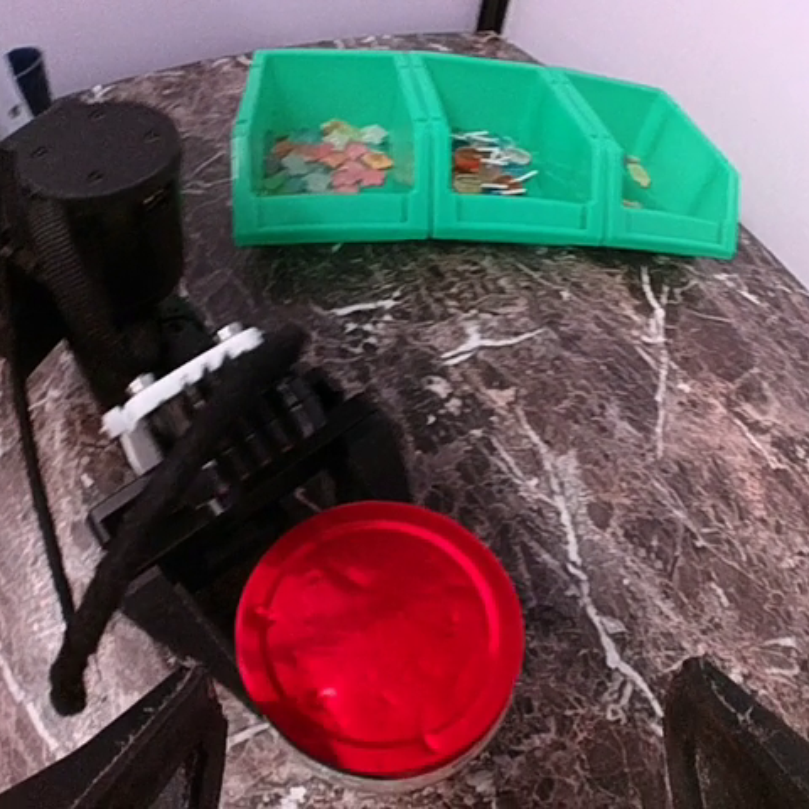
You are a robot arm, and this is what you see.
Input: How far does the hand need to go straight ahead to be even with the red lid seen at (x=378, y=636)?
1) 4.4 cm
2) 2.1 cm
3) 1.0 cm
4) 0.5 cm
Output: 2
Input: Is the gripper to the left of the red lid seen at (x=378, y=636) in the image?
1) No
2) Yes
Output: 1
